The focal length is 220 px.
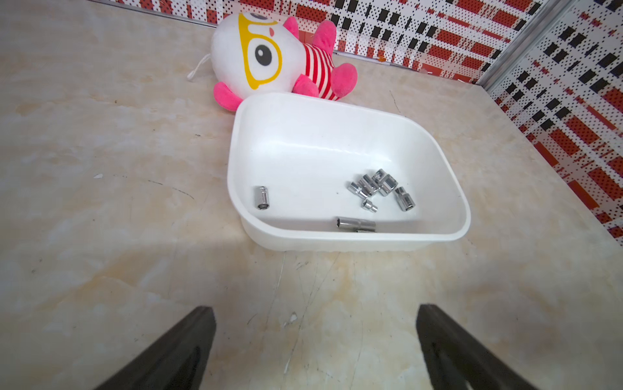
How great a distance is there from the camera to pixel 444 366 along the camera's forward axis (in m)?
0.079

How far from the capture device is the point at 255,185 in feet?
0.816

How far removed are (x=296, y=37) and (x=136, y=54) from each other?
0.230m

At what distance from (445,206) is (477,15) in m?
0.567

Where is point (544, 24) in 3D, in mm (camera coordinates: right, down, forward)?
(582, -399, 553)

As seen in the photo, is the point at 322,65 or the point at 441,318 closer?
the point at 441,318

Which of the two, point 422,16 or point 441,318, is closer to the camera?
point 441,318

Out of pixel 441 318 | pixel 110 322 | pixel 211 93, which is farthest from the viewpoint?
pixel 211 93

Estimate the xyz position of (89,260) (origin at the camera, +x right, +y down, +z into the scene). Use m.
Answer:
(-0.180, 0.050, 0.175)

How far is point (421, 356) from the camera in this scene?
206 mm

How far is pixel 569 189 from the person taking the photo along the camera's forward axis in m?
0.461

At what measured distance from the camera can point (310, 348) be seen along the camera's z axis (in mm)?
185

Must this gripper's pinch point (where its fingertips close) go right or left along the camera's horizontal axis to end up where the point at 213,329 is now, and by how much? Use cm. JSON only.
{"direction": "left", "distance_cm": 4.5}

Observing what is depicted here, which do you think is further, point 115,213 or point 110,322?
point 115,213

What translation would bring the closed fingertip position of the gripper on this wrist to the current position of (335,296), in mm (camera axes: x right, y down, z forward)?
(21, 44, 118)

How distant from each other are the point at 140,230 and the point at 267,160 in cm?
14.2

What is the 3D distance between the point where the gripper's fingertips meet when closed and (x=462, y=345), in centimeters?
5.4

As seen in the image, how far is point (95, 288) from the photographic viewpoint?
0.167m

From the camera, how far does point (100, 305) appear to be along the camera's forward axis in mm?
162

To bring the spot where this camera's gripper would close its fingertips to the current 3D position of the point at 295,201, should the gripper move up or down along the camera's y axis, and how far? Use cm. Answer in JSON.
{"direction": "up", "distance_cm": 4.1}

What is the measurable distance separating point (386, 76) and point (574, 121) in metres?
0.463

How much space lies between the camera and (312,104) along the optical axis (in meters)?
0.259

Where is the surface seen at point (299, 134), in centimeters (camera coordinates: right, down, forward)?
(-2.0, -7.0, 28.4)

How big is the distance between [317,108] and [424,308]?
22.6 cm

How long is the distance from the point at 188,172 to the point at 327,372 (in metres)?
0.225

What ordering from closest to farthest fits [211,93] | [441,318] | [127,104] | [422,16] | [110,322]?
[441,318] < [110,322] < [127,104] < [211,93] < [422,16]

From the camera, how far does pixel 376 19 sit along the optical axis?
51.5 centimetres
